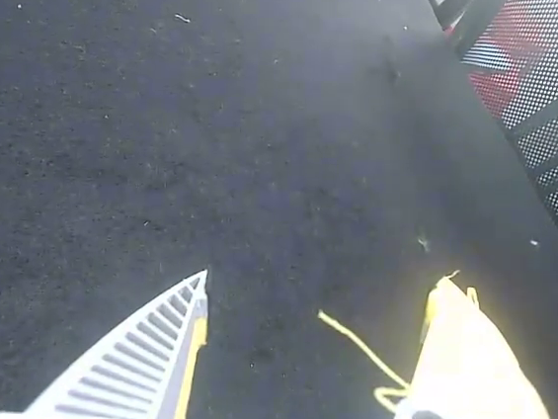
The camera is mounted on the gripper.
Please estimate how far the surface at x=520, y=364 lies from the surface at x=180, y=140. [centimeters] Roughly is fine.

27

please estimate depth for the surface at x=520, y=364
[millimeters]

319

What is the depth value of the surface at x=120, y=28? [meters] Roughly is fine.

0.27

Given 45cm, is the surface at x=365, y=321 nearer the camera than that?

yes

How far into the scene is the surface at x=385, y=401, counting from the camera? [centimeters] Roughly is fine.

25

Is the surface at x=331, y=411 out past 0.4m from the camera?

no

